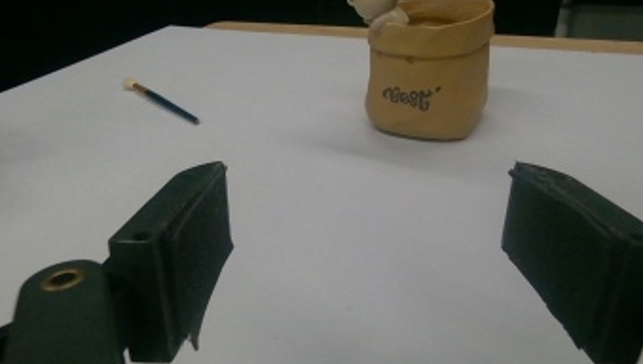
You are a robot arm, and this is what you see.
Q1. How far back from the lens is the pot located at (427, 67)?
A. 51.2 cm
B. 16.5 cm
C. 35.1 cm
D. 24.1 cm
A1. D.

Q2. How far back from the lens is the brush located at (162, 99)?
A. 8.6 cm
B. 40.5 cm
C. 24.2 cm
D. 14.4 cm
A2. B.

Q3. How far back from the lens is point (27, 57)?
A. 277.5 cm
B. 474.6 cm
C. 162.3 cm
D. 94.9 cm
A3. D.

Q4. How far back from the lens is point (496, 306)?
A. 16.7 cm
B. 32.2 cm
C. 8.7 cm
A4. A.

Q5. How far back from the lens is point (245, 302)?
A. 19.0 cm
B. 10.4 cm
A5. A.

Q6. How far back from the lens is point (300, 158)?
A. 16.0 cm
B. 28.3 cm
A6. B.

